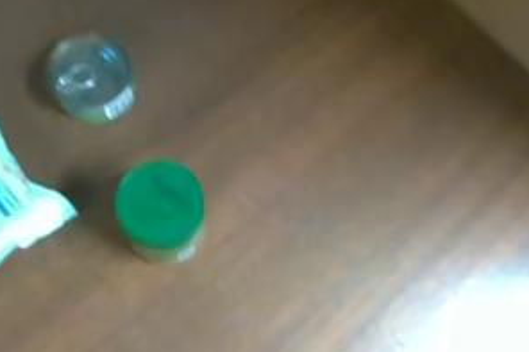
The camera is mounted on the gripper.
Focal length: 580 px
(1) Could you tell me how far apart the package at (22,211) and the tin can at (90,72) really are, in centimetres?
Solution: 13.7 centimetres
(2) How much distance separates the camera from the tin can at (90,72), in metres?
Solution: 0.518 metres
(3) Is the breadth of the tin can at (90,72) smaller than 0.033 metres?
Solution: Nope
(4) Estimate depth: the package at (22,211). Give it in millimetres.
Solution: 468 millimetres
